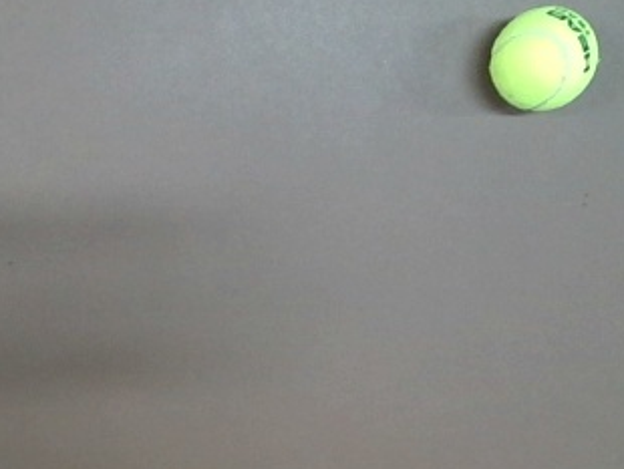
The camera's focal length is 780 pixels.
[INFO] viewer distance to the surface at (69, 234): 56.8 cm.
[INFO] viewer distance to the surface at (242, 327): 60.0 cm.
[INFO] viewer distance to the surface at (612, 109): 61.4 cm.
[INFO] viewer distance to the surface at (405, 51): 58.5 cm.
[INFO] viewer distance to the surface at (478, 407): 64.0 cm.
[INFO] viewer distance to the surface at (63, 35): 54.6 cm.
